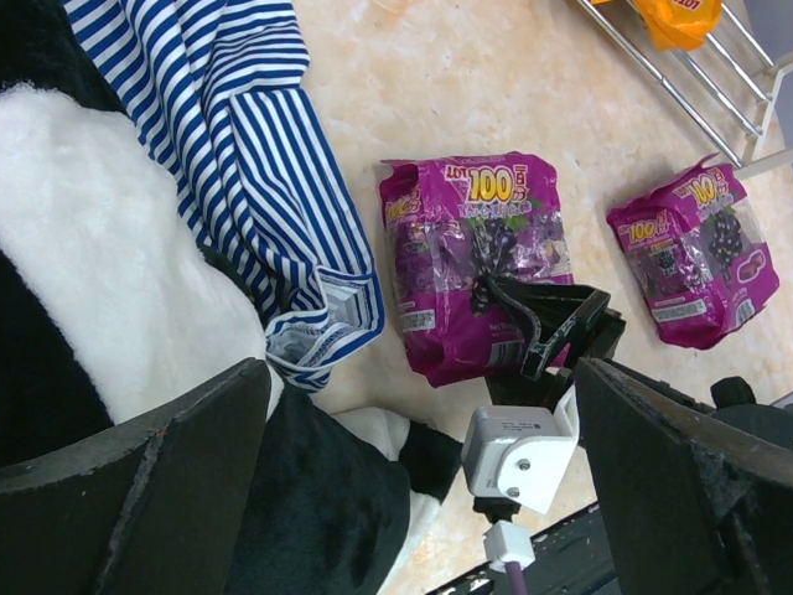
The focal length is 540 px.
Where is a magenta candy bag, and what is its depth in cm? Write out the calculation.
Location: (695, 248)
Edges: (667, 185), (733, 331)
Apparent span = √((733 − 667)² + (331 − 185)²) = 160 px
Physical span ≈ 14.6 cm
Depth = focal length × physical span / apparent span = 540 × 14.6 / 160 = 49.3 cm
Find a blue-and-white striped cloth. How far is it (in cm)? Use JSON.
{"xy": [202, 61], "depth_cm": 34.5}
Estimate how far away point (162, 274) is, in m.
0.19
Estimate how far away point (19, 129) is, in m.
0.17
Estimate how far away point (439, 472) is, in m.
0.37
